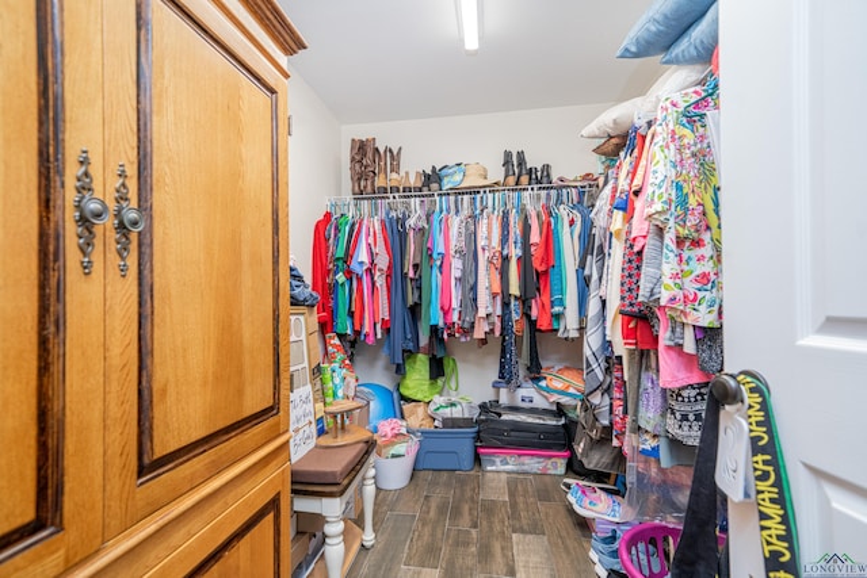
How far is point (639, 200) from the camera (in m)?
1.133
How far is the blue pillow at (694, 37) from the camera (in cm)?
108.8
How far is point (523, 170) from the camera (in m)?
2.531
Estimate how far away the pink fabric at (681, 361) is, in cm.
105.5
